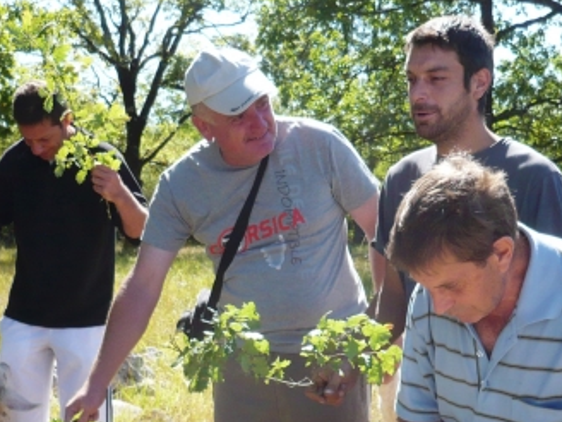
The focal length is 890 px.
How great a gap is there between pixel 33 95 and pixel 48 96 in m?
0.91

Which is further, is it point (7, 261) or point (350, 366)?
point (7, 261)

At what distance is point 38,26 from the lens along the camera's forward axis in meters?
3.84

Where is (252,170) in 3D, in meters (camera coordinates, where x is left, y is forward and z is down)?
(0.12, 3.75, -0.16)

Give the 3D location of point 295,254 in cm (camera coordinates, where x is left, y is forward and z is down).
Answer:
(-6, 371, 18)

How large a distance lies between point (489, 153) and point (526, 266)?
1013mm

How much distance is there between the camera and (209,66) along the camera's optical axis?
3515mm

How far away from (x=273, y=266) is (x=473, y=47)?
46.8 inches

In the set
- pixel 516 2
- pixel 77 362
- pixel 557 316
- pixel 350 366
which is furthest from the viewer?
pixel 516 2

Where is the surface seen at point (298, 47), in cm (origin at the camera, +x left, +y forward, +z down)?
(-36, 1724, -308)

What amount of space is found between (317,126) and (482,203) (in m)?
1.61

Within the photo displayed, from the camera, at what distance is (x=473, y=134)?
11.6 feet

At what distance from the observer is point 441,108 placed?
3.55 meters

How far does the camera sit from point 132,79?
105ft

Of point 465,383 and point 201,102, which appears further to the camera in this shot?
point 201,102

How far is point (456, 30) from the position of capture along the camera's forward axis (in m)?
3.54

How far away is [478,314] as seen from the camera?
8.14 feet

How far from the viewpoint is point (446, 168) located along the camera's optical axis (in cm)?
239

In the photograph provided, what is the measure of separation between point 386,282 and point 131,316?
1065 mm

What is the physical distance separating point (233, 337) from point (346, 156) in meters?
1.16

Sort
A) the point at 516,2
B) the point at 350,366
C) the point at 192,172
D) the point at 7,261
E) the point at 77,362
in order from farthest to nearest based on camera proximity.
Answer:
the point at 7,261 → the point at 516,2 → the point at 77,362 → the point at 192,172 → the point at 350,366

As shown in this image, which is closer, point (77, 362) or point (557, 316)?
point (557, 316)

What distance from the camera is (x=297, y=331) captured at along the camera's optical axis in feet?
12.1
